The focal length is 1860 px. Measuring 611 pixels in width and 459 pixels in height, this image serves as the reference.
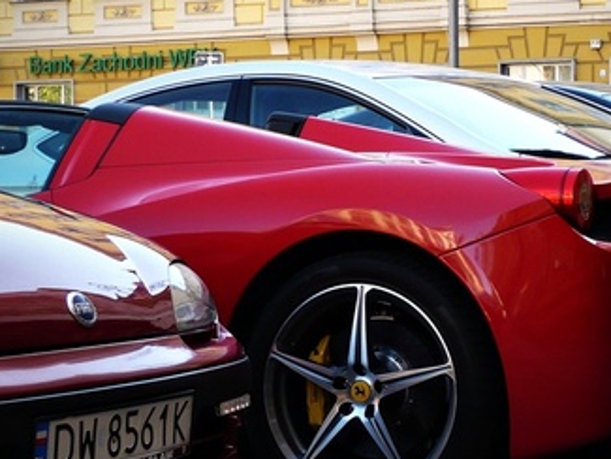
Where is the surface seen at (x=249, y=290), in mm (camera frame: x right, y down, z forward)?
(-167, 181, 5522)

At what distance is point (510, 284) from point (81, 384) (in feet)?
5.12

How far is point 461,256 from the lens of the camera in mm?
5112

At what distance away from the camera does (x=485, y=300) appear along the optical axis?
16.7ft

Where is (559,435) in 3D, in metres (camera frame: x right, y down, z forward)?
(0.69, 0.56, 5.05)

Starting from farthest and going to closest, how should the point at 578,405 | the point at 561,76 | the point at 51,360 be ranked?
the point at 561,76 → the point at 578,405 → the point at 51,360

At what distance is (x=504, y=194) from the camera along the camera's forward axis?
514cm

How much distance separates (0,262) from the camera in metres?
4.04

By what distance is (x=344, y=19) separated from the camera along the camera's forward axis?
34031 millimetres

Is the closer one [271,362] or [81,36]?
[271,362]

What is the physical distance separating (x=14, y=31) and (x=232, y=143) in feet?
107

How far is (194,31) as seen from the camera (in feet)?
116

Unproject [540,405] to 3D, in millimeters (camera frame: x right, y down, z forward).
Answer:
(642, 481, 5044)

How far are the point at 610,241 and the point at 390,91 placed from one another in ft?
4.85

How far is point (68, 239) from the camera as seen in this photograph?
437cm

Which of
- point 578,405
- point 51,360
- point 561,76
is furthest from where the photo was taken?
point 561,76

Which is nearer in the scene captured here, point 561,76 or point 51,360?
point 51,360

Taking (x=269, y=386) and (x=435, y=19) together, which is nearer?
(x=269, y=386)

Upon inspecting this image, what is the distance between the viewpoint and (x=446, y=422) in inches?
203

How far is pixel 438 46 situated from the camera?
33.4m

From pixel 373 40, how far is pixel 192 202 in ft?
93.5

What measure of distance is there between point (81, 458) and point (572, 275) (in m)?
1.67

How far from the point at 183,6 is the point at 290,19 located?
2.35m
